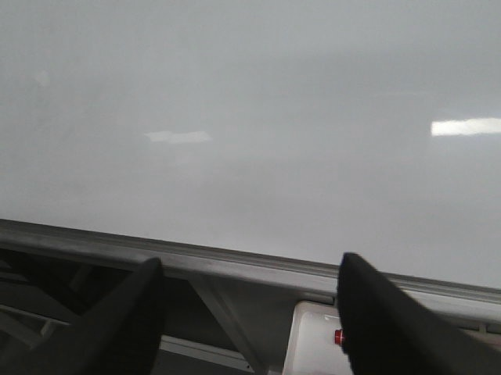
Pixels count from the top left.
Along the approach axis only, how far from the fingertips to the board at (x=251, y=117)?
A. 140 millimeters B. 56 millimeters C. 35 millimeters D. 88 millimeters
A. 140 millimeters
